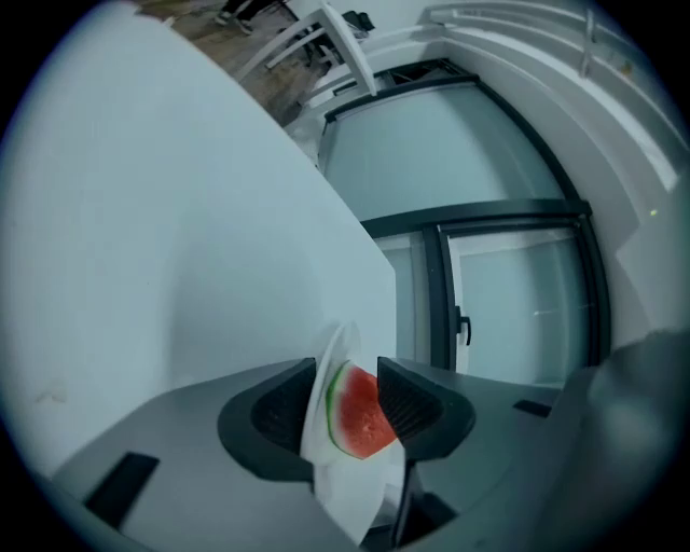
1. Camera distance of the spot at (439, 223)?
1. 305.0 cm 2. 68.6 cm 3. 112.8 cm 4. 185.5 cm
2
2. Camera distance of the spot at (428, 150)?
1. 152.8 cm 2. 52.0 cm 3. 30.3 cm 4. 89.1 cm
4
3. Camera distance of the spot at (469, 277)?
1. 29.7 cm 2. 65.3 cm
2
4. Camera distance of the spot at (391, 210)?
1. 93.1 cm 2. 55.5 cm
1
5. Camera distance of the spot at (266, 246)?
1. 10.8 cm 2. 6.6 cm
1
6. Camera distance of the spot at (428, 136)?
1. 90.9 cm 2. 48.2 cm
1
